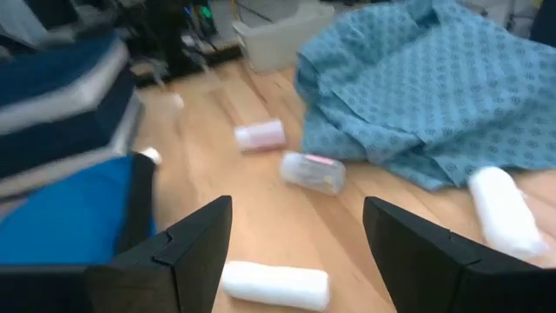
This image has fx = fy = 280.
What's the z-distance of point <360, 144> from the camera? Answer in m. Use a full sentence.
The depth of point <360, 144> is 0.28m.
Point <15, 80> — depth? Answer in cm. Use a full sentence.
From the viewpoint of this photo, point <15, 80> is 52cm away.
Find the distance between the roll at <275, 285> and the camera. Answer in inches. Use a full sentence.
The roll at <275, 285> sits 8in from the camera.
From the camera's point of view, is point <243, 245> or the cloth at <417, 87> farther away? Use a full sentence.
Of the pair the cloth at <417, 87> and point <243, 245>, the one farther out is the cloth at <417, 87>.
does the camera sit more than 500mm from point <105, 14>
Yes
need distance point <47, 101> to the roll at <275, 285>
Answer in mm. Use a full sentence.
From point <47, 101> to the roll at <275, 285> it is 315mm.
